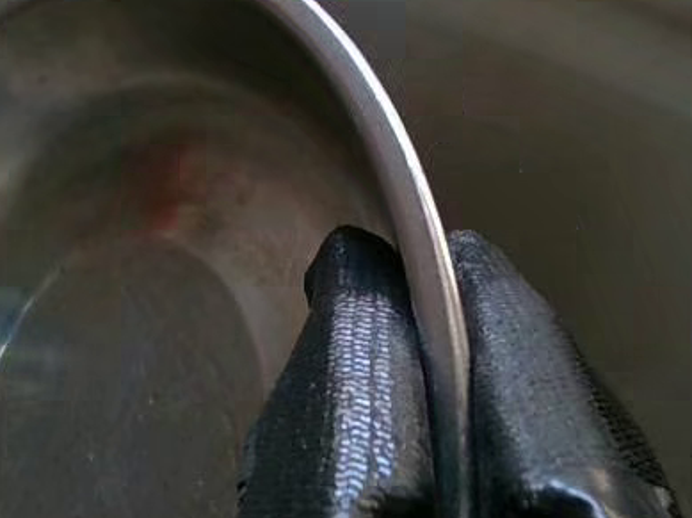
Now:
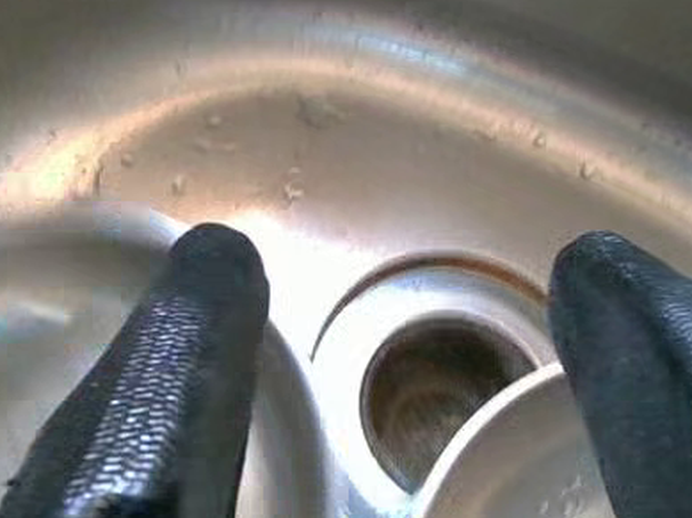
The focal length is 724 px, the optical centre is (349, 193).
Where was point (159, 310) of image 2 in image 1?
on the gripper
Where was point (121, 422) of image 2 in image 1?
on the gripper
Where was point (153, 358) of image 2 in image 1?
on the gripper
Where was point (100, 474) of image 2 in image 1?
on the gripper
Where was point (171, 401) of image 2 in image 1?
on the gripper
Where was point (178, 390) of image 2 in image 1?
on the gripper
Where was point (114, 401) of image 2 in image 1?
on the gripper
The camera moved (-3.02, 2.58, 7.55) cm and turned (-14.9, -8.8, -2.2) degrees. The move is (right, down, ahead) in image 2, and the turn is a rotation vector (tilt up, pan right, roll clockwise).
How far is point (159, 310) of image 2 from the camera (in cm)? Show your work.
Same point in image 1: it moves with the camera, so can't triangulate
Estimated depth ≈ 7.4 cm
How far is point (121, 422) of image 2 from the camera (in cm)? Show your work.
Same point in image 1: it moves with the camera, so can't triangulate
Estimated depth ≈ 6.0 cm
